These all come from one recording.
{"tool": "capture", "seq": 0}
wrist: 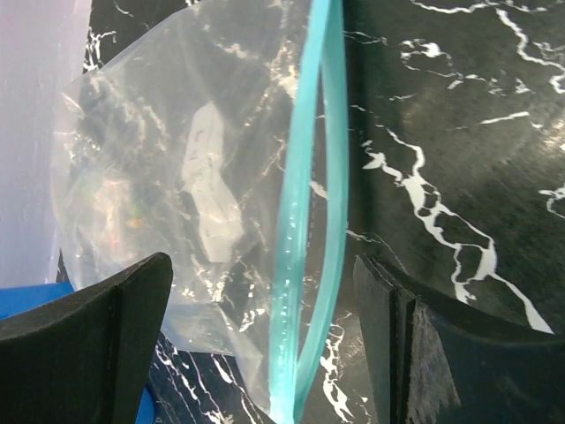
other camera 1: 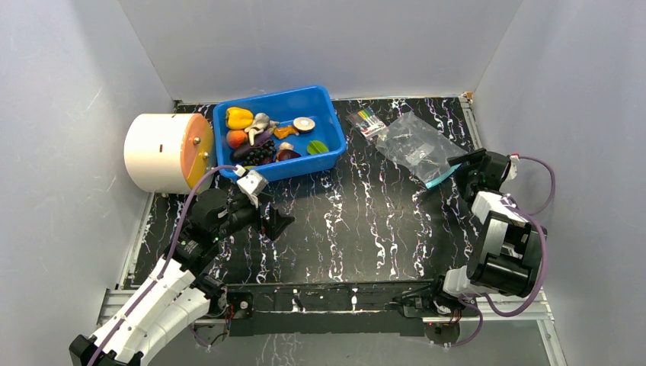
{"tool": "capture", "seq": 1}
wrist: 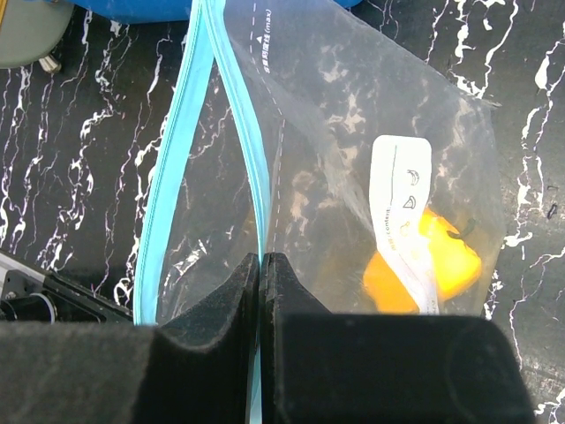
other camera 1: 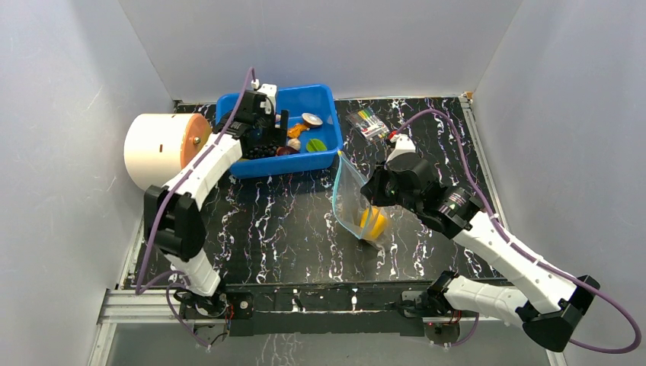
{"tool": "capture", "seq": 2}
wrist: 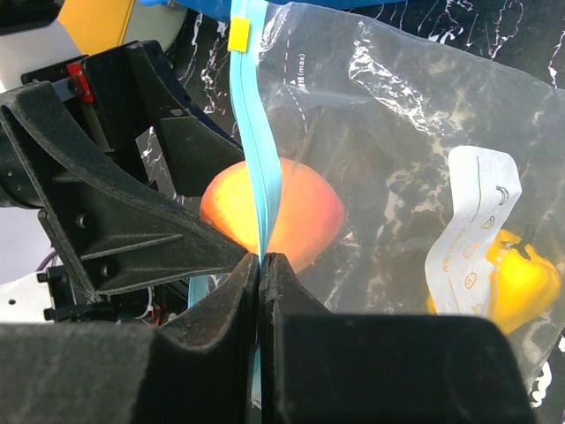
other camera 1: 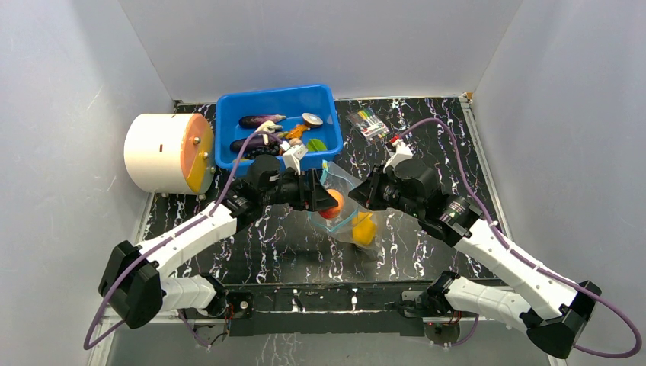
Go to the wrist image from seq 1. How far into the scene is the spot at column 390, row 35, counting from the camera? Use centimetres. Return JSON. {"answer_cm": 36.4}
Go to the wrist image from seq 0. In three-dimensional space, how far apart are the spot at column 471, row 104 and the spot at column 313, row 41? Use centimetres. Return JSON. {"answer_cm": 7.6}
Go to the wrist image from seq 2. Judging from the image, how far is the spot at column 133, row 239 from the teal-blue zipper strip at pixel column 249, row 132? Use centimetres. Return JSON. {"answer_cm": 8.0}
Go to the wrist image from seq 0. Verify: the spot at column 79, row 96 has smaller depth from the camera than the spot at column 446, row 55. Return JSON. {"answer": false}
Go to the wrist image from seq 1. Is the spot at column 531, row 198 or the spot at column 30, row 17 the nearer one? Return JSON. {"answer": "spot at column 531, row 198"}
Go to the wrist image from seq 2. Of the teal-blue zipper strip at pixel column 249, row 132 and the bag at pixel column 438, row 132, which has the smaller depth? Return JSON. {"answer": "teal-blue zipper strip"}
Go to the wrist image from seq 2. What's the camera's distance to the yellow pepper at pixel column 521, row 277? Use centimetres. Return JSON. {"answer_cm": 24.8}
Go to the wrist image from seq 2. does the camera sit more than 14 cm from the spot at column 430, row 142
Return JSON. {"answer": true}
